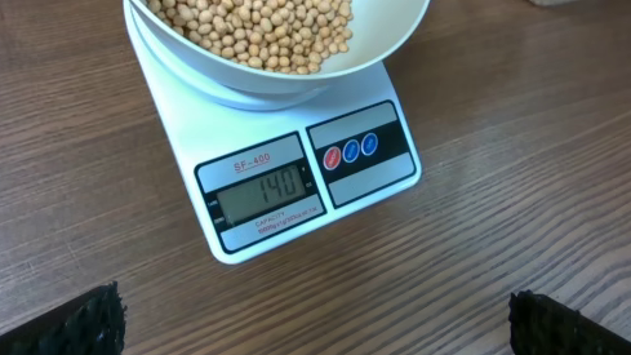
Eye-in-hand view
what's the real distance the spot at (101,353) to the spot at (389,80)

24.6 cm.

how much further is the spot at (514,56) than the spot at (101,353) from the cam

27.1 cm.

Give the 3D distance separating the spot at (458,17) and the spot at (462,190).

14.9 cm.

